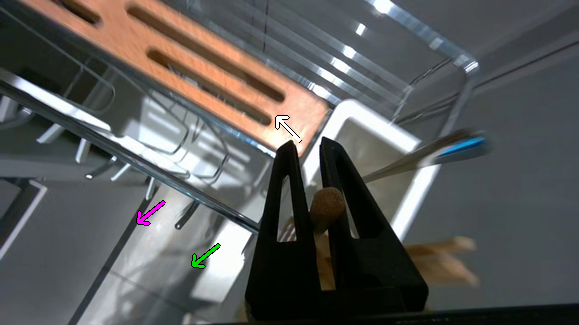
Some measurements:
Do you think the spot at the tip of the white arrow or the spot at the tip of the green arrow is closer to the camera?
spot at the tip of the white arrow
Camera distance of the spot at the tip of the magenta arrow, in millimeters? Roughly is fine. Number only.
723
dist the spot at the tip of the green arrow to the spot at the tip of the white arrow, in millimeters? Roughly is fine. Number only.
639
